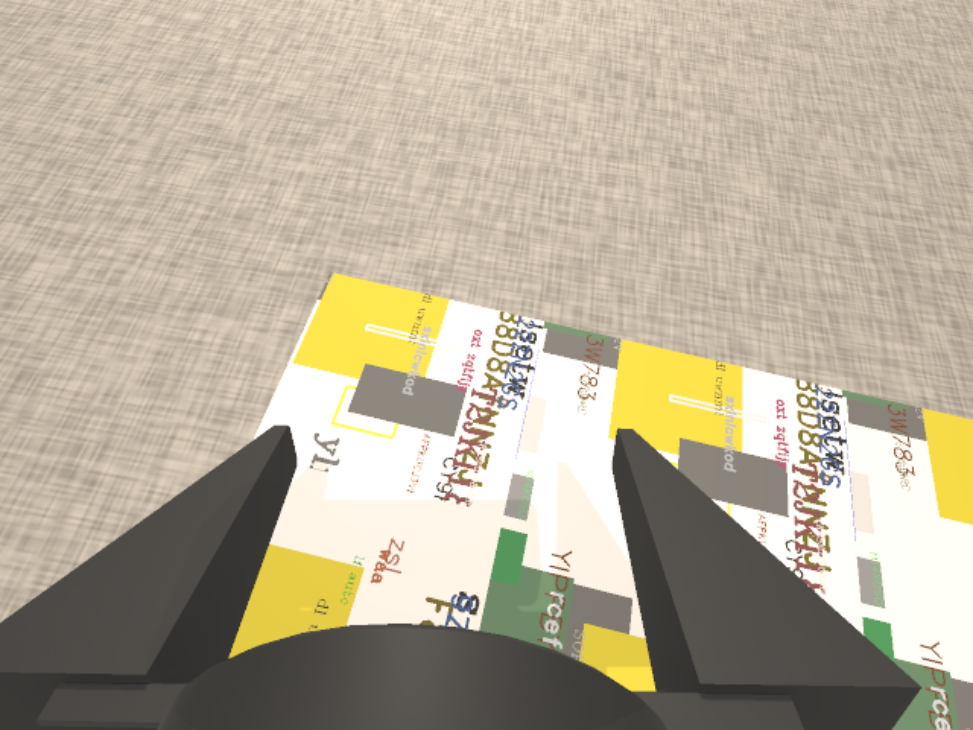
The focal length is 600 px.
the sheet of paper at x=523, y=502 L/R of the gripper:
right
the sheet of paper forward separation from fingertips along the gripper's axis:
3.9 centimetres
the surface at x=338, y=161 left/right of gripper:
left
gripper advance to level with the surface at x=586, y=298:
12.0 centimetres
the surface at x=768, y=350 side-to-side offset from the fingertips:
right: 12.3 centimetres
